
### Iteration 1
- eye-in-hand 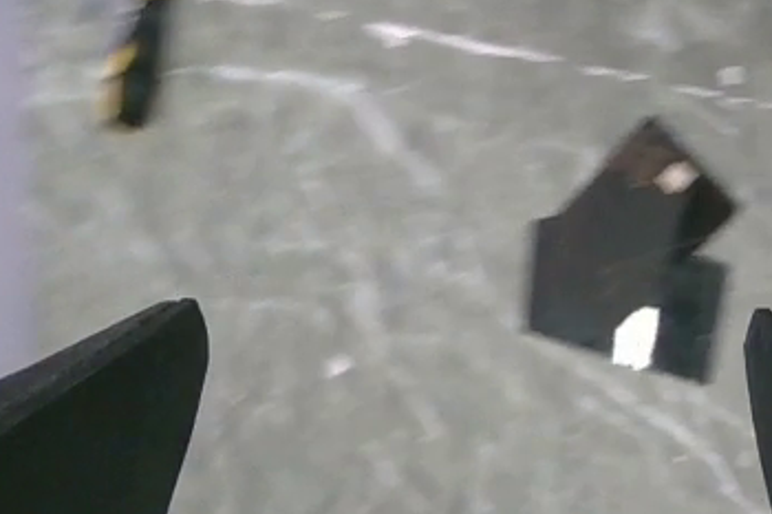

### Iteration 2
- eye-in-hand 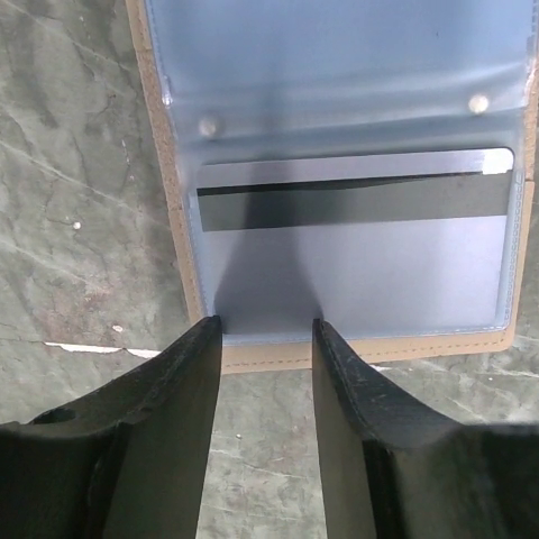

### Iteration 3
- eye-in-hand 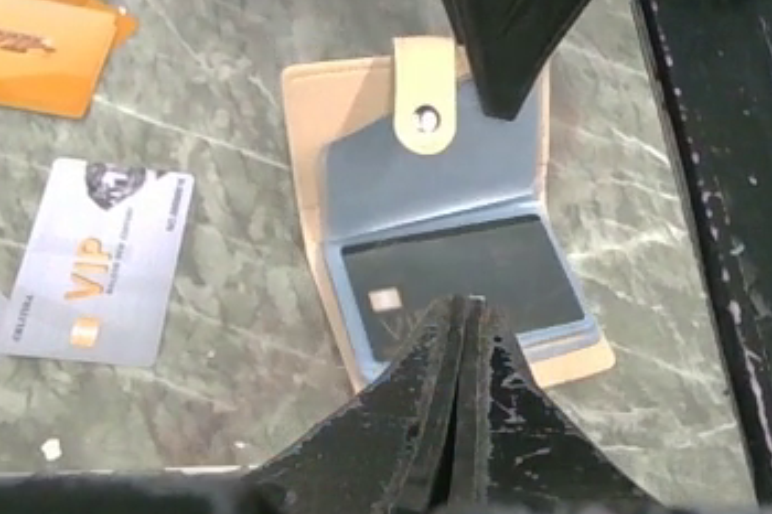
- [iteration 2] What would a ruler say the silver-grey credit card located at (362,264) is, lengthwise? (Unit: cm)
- 9.4 cm
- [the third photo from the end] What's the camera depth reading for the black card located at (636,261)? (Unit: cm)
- 40.4 cm
